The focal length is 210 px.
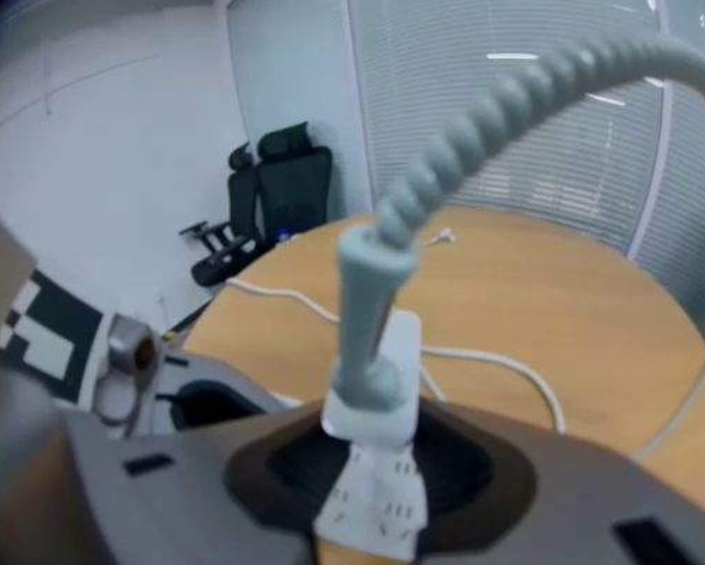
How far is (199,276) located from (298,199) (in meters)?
0.903

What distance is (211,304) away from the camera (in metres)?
0.386

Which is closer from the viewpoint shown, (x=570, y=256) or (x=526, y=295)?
(x=526, y=295)

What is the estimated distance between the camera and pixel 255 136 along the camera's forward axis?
1.320 metres

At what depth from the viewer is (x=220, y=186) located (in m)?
1.498

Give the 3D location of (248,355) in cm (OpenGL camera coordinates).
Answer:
(-13.9, -9.4, -25.8)

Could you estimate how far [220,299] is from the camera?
0.392 meters

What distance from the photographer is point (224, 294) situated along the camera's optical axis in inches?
16.11

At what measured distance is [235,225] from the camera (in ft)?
5.000

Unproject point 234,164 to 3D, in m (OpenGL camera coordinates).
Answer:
(-0.884, 0.873, -1.382)

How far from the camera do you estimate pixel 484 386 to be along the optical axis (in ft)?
0.546

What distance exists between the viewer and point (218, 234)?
1.153 metres

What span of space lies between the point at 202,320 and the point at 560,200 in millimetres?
994

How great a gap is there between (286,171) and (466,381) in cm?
121.8

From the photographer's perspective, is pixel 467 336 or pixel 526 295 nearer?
pixel 467 336

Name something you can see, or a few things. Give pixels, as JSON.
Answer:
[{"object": "white charger", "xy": [404, 344]}]

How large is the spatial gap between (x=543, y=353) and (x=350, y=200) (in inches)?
42.94

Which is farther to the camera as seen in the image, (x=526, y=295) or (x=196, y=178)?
(x=196, y=178)
